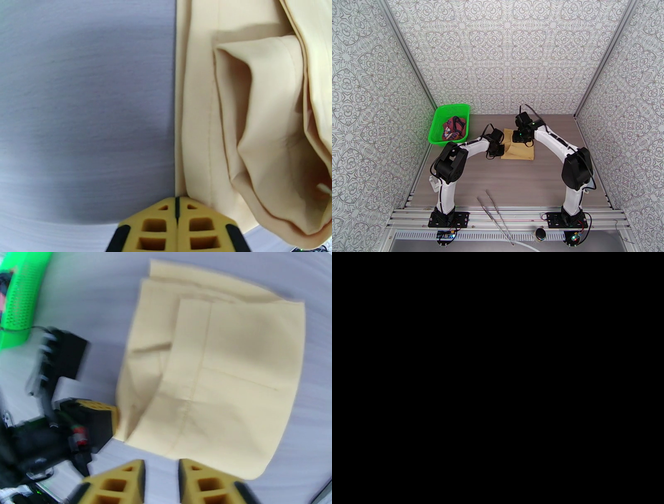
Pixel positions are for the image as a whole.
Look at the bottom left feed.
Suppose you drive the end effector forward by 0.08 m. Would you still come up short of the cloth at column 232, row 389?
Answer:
yes
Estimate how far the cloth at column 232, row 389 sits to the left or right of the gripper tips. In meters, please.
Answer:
right by 0.081
